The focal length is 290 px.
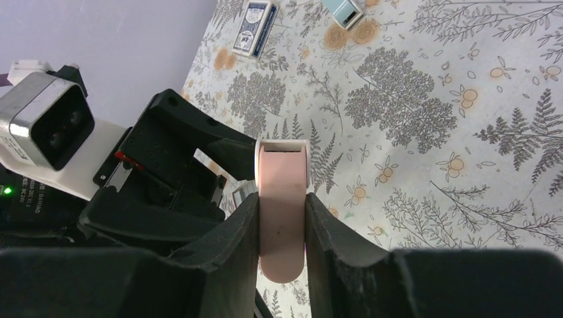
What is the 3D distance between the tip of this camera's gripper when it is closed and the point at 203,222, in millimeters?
61

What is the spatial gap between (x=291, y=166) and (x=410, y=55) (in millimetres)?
224

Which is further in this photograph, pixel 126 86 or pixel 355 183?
pixel 126 86

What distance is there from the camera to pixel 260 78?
0.46m

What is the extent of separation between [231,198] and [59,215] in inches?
10.36

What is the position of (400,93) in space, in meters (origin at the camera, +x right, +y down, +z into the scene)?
(0.116, -0.069, 0.286)

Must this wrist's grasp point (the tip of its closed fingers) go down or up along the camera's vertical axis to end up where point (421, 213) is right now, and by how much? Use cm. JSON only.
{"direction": "down", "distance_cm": 2.8}

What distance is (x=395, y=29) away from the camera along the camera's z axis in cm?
30.1

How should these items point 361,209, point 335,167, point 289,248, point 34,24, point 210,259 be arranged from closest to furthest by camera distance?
point 210,259 < point 289,248 < point 361,209 < point 335,167 < point 34,24

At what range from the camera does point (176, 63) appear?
2.238ft

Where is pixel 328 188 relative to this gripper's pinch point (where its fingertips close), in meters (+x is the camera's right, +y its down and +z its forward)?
(0.052, 0.012, 0.181)

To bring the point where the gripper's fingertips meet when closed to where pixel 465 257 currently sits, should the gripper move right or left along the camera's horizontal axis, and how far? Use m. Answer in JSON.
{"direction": "right", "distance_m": 0.022}

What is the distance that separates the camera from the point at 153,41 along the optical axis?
24.82 inches

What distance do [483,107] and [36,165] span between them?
31.8 cm

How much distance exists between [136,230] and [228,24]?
505 mm

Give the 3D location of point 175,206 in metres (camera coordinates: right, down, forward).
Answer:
(-0.079, 0.032, 0.210)

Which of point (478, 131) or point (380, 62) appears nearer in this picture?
point (478, 131)

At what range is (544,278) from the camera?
31mm

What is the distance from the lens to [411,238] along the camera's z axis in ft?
0.85

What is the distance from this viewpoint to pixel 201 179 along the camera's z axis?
249 millimetres

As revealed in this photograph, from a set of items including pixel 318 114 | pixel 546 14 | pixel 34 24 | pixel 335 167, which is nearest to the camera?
pixel 546 14

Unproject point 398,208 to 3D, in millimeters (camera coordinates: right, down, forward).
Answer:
(108, 43, 270)

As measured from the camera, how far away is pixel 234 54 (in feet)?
1.73

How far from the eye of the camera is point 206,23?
2.191 feet

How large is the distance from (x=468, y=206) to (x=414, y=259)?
24.0 cm

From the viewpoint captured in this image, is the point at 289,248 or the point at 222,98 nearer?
the point at 289,248

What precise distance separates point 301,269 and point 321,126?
0.24 meters
